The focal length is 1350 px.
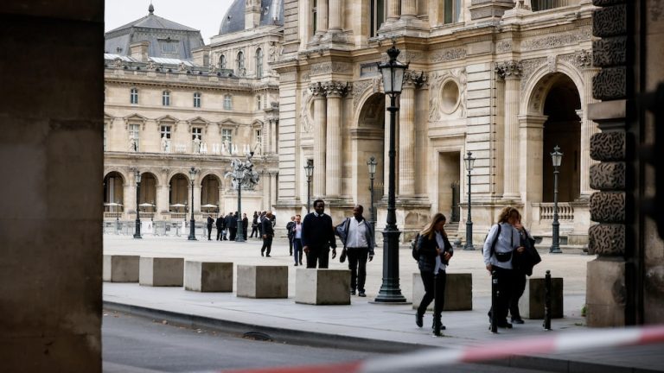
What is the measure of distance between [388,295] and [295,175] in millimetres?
45448

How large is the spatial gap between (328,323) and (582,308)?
4.53 metres

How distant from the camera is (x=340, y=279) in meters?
24.3

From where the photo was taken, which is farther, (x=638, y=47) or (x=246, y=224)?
(x=246, y=224)

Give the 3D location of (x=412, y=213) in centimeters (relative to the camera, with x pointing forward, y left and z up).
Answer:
(6056, -363, -122)

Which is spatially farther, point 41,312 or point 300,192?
point 300,192

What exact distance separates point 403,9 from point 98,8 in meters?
48.5

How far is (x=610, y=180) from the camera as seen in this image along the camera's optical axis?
18156 mm

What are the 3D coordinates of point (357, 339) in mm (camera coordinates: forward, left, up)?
(17641, -333, -2006)

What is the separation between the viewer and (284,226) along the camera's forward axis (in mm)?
68750

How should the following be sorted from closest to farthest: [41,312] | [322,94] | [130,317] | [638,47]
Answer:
[41,312] < [638,47] < [130,317] < [322,94]

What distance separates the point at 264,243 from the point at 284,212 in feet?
76.5

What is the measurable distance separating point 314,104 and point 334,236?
3937cm

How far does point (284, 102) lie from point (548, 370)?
182 ft

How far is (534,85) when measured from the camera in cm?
5500

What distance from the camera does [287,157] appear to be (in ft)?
232

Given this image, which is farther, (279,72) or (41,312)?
(279,72)

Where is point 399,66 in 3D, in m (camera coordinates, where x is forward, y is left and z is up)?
(24.81, -1.23, 2.22)

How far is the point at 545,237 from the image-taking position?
53.9 meters

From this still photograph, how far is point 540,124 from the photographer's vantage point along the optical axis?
55844 millimetres

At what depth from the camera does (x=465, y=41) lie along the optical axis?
2279 inches

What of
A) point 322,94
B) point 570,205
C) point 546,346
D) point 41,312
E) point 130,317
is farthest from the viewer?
point 322,94

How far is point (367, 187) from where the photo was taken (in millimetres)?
65375
